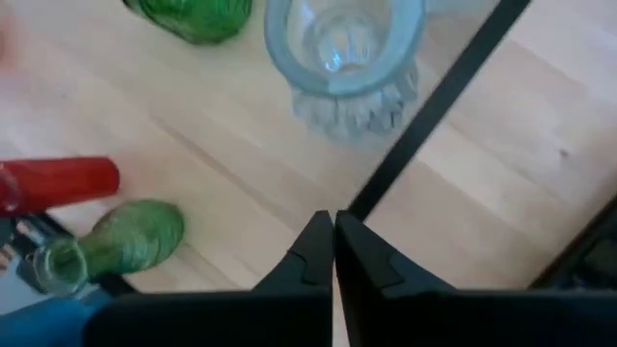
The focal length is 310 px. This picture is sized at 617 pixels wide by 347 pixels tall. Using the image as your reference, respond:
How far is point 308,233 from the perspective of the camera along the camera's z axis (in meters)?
0.08

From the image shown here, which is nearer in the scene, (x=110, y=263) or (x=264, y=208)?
(x=110, y=263)

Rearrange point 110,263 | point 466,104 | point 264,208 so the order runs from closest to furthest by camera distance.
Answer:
point 110,263
point 466,104
point 264,208

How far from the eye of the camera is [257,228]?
354mm

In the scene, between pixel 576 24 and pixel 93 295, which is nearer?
pixel 576 24

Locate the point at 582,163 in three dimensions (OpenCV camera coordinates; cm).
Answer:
(26.3, -0.8, 29.2)

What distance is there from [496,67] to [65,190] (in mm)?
443

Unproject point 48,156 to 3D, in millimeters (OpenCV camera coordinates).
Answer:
(-334, -20, 400)

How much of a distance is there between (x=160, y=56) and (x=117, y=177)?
15.5 centimetres

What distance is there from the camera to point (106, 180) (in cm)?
36.0

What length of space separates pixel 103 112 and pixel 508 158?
457mm

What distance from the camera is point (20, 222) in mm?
401

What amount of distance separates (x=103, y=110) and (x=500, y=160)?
45.1cm

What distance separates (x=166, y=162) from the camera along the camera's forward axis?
368mm

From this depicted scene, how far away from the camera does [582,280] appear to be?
27.4 centimetres

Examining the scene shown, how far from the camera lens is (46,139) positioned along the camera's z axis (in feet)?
1.31

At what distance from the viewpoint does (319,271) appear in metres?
0.06

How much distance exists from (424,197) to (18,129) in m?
0.51

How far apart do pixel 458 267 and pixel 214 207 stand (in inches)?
10.74

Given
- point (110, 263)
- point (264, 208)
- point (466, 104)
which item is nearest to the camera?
point (110, 263)

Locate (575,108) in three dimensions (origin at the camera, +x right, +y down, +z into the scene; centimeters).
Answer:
(25.3, -6.0, 29.0)

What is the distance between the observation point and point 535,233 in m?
0.30

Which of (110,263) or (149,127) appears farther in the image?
(149,127)
